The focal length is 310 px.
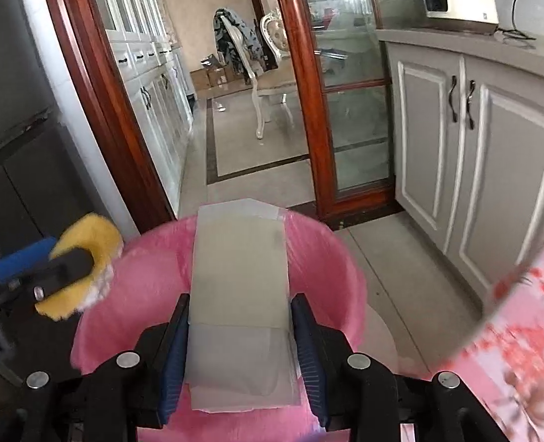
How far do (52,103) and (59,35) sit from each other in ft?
0.77

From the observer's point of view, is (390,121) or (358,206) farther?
(358,206)

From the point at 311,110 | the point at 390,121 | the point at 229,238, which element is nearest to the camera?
the point at 229,238

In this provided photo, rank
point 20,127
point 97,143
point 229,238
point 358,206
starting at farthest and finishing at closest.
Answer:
point 358,206 > point 97,143 > point 20,127 > point 229,238

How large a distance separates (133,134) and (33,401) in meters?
1.13

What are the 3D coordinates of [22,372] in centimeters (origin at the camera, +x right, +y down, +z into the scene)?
(-49.4, 30.6, 40.4)

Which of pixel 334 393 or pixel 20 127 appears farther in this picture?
pixel 20 127

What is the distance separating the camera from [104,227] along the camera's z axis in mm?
165

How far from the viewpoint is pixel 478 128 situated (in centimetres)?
59.6

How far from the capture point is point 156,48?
197.6 cm

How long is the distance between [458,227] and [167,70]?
7.872ft

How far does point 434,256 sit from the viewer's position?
3.438 feet

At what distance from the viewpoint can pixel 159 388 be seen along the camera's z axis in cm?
6.6

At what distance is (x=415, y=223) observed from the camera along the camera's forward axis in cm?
121.9

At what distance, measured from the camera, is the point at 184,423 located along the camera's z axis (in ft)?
0.45

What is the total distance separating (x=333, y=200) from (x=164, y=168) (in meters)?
0.88

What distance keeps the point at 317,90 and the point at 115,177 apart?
79.6 centimetres

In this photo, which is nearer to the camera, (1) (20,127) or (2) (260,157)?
(1) (20,127)

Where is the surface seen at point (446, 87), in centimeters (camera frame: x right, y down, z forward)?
(47.0, -35.1, 66.1)

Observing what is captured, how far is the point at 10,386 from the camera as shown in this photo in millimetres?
391

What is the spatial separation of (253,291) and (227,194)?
167.2cm

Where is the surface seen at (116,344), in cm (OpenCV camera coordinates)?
(-14.0, 11.3, 23.7)

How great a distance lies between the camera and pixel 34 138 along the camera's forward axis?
2.113ft
